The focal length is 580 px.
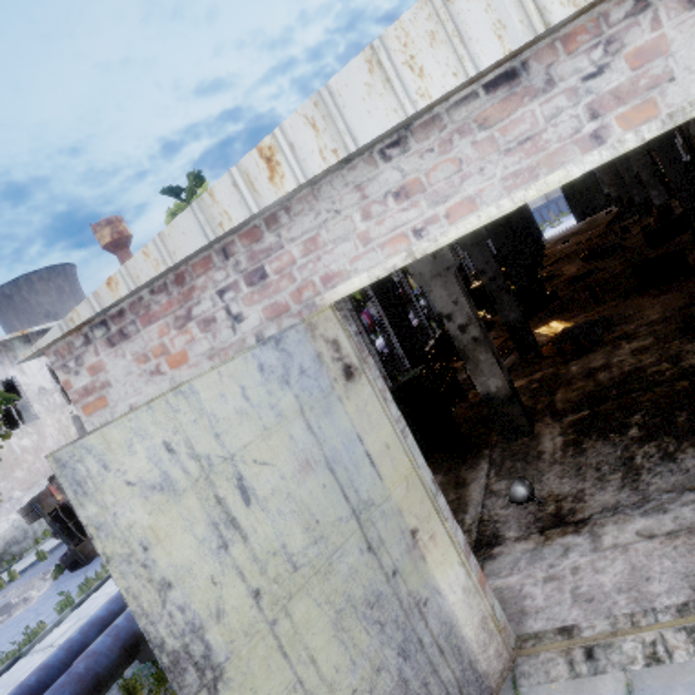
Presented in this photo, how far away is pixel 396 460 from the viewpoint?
5.39 metres

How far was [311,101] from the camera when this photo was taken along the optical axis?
15.7ft

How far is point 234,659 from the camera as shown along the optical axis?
3.82m

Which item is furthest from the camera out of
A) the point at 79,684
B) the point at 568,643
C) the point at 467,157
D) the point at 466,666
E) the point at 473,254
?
the point at 473,254

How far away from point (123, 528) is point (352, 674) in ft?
6.92

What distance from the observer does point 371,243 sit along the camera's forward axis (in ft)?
17.0

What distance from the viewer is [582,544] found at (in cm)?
697

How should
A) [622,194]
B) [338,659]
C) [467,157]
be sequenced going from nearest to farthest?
[338,659]
[467,157]
[622,194]

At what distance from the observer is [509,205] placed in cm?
473

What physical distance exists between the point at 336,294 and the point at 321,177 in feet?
3.47

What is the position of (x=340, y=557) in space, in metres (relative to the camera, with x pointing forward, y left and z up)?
(4.63, 0.06, -1.64)

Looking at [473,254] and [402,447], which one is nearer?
[402,447]

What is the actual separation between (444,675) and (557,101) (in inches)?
187

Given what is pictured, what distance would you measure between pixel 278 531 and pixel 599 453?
6278 millimetres

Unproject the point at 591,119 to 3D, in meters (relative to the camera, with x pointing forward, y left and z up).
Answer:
(4.40, -1.84, 1.73)

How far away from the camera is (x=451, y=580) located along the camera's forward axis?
214 inches

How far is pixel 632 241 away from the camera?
85.2ft

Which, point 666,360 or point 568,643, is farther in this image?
point 666,360

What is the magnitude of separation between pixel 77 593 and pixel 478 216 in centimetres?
1513

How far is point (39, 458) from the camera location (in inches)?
1160

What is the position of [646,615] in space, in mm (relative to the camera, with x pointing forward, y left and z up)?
(5496, -2740, -2452)

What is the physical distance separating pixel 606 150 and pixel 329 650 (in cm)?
425

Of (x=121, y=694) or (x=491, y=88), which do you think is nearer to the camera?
(x=491, y=88)
